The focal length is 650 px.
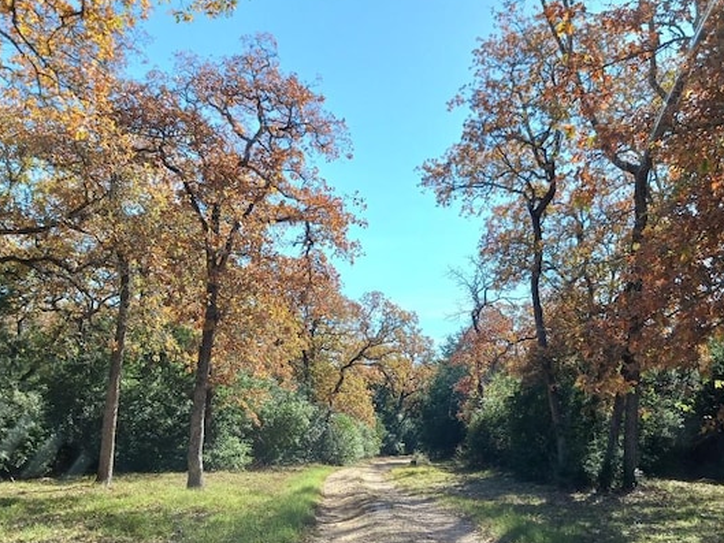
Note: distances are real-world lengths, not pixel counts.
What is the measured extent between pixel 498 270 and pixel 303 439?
63.1ft

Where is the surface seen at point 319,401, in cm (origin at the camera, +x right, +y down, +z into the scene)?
(-297, 920, 4573)

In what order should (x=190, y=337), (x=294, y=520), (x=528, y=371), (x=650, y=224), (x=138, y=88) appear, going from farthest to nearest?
(x=190, y=337) → (x=528, y=371) → (x=138, y=88) → (x=294, y=520) → (x=650, y=224)

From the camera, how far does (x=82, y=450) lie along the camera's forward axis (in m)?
25.9

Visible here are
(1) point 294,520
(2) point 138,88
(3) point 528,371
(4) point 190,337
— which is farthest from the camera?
(4) point 190,337

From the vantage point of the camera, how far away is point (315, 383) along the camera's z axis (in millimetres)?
46989

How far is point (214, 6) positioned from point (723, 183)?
6512mm

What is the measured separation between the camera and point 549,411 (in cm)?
2299

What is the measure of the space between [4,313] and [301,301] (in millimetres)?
9427

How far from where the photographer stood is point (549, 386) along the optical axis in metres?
21.5

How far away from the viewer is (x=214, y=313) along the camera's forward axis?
727 inches

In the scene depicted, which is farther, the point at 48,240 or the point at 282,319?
the point at 282,319

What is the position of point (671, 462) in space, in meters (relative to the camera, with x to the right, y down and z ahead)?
(11.38, 7.05, 23.21)

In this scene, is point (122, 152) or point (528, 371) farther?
point (528, 371)

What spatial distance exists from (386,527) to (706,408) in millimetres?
16394

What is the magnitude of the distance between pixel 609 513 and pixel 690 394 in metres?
9.52

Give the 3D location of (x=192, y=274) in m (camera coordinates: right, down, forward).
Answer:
(-4.45, 0.08, 17.26)

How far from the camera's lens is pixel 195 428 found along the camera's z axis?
18.7 metres

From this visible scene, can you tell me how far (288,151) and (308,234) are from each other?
255 centimetres

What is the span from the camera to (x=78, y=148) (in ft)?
46.0

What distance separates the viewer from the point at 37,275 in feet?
49.0

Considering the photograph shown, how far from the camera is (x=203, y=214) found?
18.8 metres
